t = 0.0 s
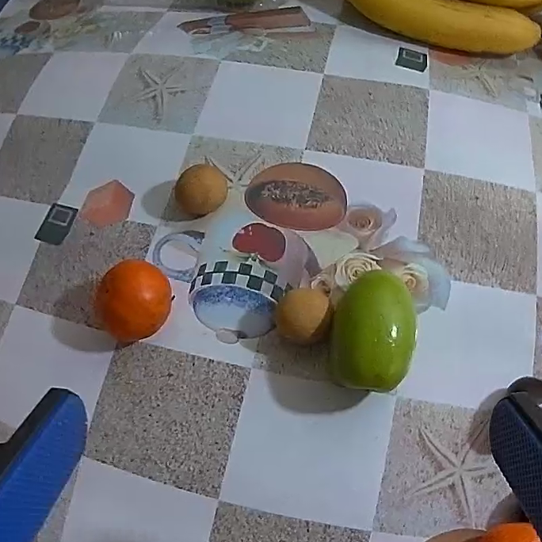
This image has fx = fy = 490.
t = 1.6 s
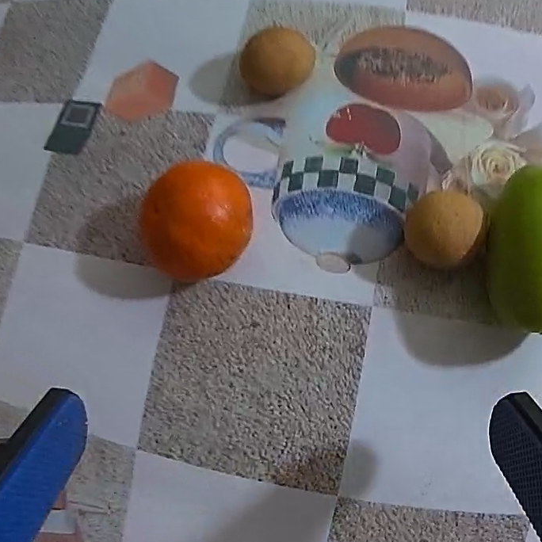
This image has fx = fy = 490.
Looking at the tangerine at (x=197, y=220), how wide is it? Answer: Around 3.5 cm
